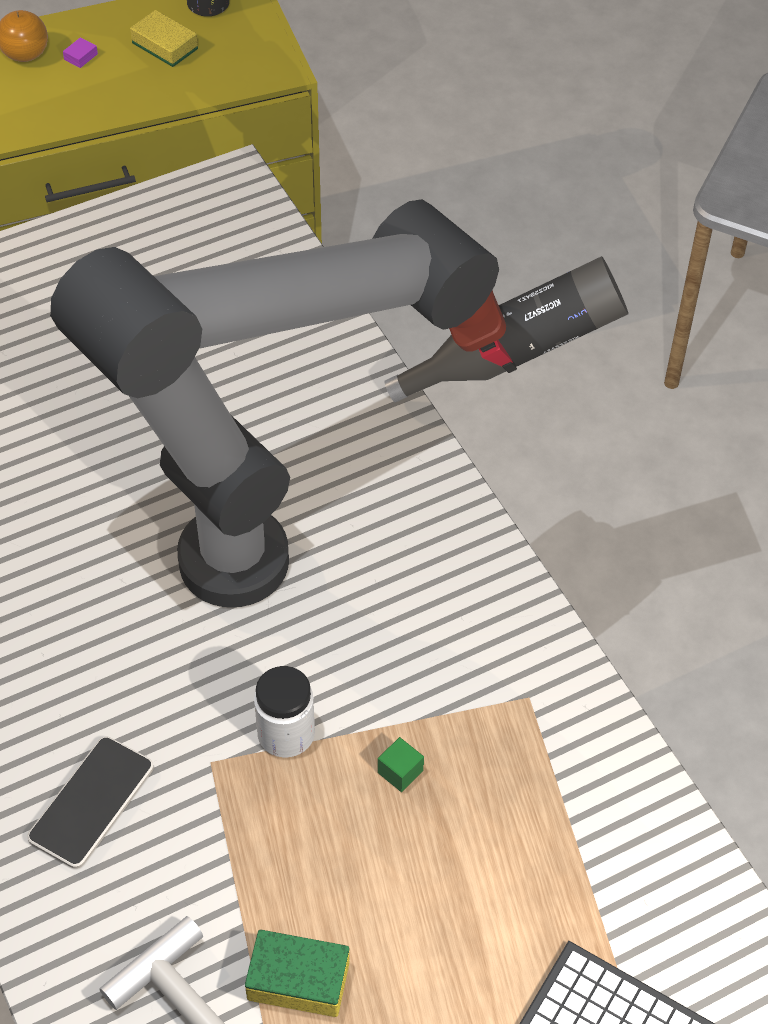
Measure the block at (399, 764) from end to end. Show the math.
Actual size ≈ 4.7 cm
Opposite edges: (385, 779), (415, 749)
Apparent size = √((415 − 385)² + (779 − 749)²) = 42 px
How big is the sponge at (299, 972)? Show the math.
Actual size ≈ 9.3 cm
Opposite edges: (250, 964), (344, 981)
Apparent size = √((344 − 250)² + (981 − 964)²) = 96 px
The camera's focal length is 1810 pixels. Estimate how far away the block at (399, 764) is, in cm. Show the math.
Depth = focal length × actual size ÷ apparent size = 1810 × 4.7 ÷ 42 = 202.5 cm
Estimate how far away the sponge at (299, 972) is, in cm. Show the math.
Depth = focal length × actual size ÷ apparent size = 1810 × 9.3 ÷ 96 = 175.3 cm
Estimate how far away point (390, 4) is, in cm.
408.5
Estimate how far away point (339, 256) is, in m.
1.806
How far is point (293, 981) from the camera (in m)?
1.751
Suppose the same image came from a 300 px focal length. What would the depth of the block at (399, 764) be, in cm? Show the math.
Depth = focal length × actual size ÷ apparent size = 300 × 4.7 ÷ 42 = 33.6 cm
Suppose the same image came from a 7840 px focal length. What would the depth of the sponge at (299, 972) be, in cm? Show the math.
Depth = focal length × actual size ÷ apparent size = 7840 × 9.3 ÷ 96 = 759.5 cm
